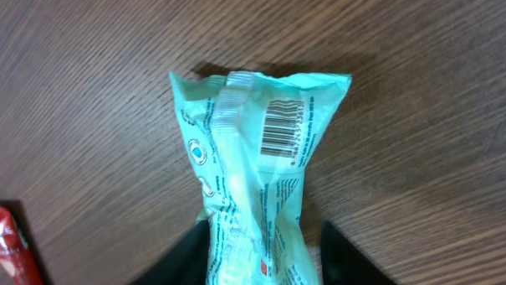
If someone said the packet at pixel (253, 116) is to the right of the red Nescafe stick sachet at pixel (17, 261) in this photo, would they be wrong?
no
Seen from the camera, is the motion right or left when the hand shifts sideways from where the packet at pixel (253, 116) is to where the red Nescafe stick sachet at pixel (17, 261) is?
left
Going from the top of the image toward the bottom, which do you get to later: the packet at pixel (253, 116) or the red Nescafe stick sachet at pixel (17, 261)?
the red Nescafe stick sachet
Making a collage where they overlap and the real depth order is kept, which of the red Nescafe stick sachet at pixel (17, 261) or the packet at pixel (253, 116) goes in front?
the packet
